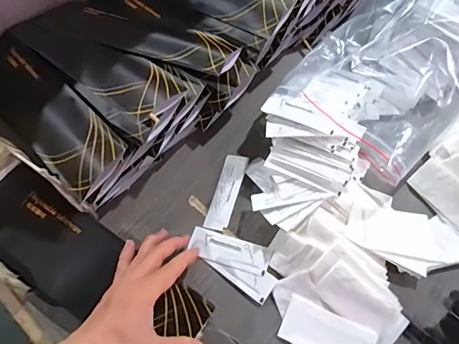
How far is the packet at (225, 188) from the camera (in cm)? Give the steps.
Opposite edges: (238, 155), (213, 230)
True size ~ 9.5 cm
Apparent size = sqrt((238 - 213)**2 + (230 - 155)**2) = 79 px
Focal length ~ 390 px
Distance from the camera = focal length * true size / apparent size = 390 * 9.5 / 79 = 46.9 cm
